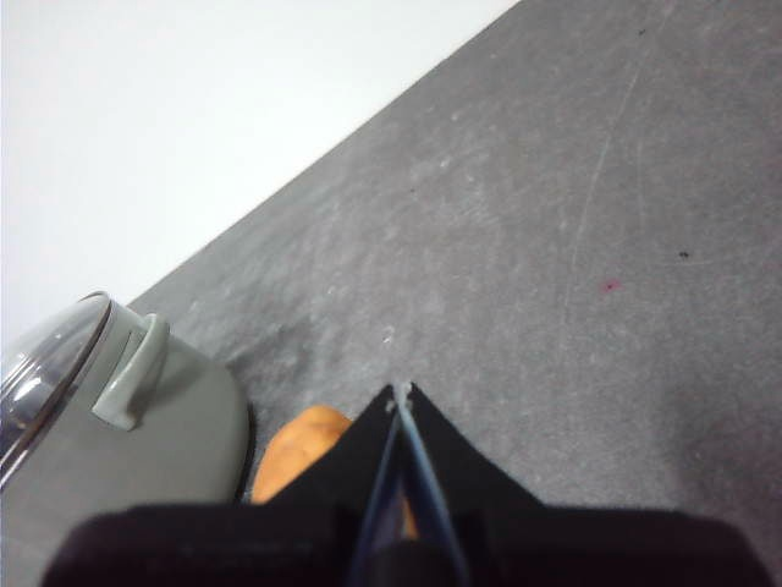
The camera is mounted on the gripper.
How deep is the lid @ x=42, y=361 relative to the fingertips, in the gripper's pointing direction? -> 27.8 centimetres
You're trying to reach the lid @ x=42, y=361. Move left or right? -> Left
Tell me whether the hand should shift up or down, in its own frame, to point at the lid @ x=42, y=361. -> Down
